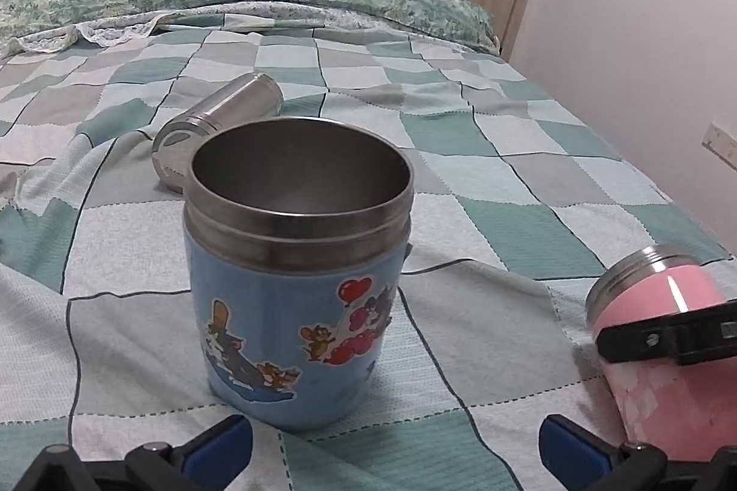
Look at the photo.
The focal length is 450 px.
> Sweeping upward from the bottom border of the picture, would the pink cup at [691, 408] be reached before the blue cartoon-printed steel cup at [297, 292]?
yes
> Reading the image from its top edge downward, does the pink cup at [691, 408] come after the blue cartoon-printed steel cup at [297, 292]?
yes
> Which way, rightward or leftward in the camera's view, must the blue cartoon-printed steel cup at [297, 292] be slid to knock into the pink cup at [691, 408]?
rightward
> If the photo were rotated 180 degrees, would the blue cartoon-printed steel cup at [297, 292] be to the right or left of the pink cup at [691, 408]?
right
